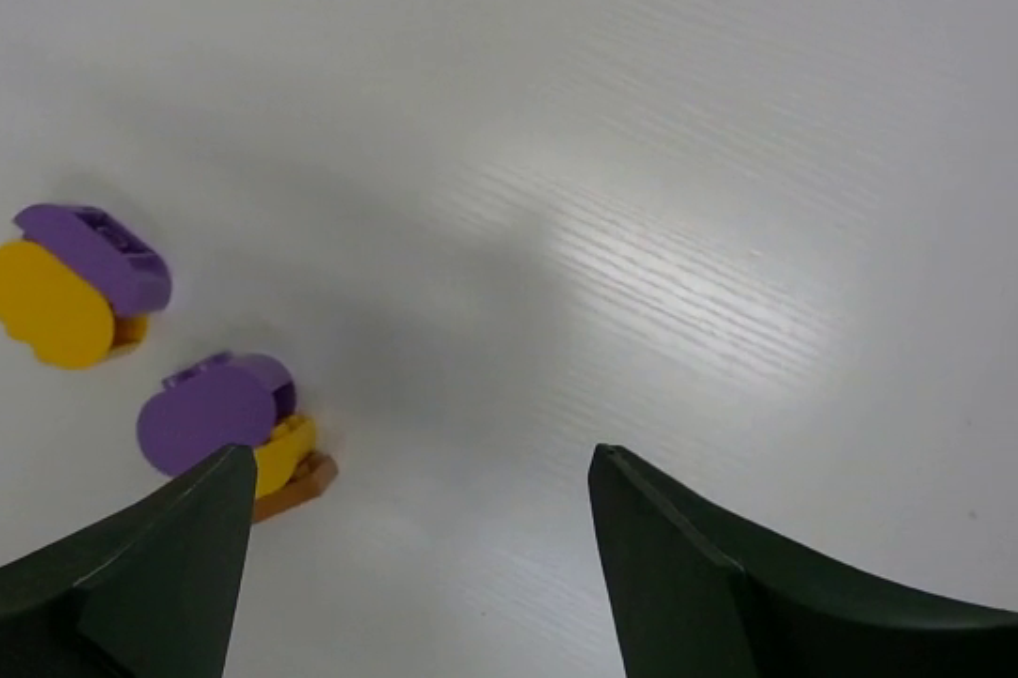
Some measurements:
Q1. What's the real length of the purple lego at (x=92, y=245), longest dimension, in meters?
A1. 0.063 meters

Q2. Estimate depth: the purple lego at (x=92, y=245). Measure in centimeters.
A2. 29.8 centimeters

